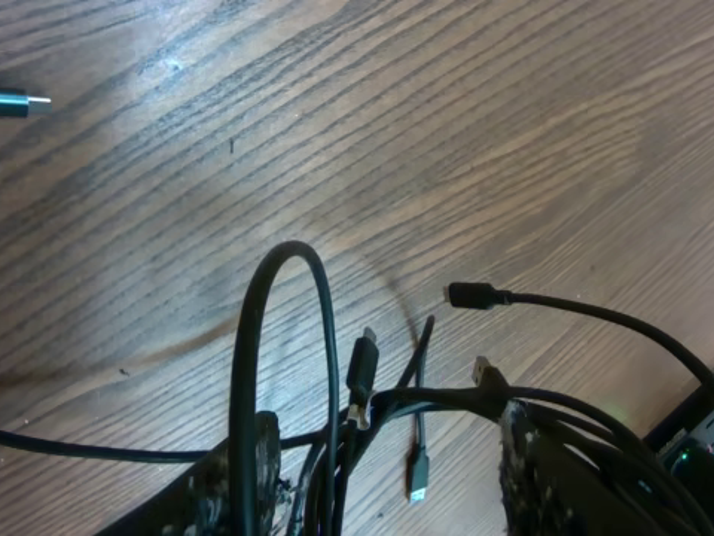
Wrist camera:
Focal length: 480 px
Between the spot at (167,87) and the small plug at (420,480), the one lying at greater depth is the small plug at (420,480).
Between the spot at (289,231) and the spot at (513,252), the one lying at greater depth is the spot at (513,252).
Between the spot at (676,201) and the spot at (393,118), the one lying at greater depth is the spot at (676,201).
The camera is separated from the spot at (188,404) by 9.9 inches.
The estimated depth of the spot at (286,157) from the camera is 9.1 inches.
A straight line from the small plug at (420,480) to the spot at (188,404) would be 6.9 inches long.
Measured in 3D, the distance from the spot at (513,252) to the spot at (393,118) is 5.0 inches.
